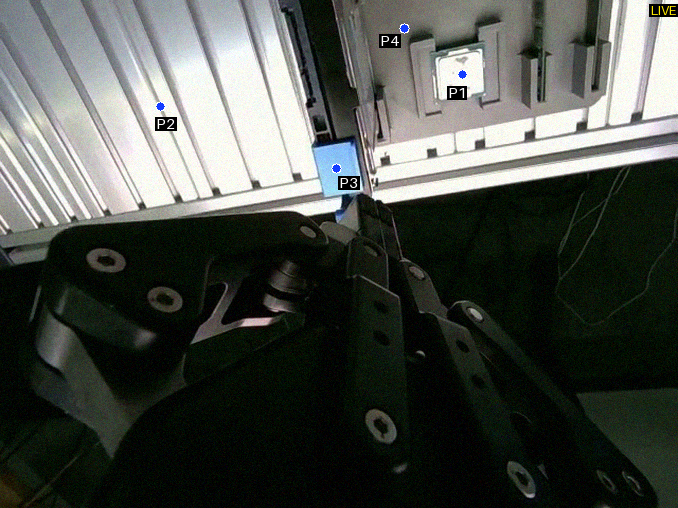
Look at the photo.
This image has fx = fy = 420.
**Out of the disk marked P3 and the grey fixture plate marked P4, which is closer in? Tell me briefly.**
the disk

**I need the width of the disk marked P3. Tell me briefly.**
Roughly 20 mm.

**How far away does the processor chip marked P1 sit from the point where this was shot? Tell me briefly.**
Maybe 300 mm.

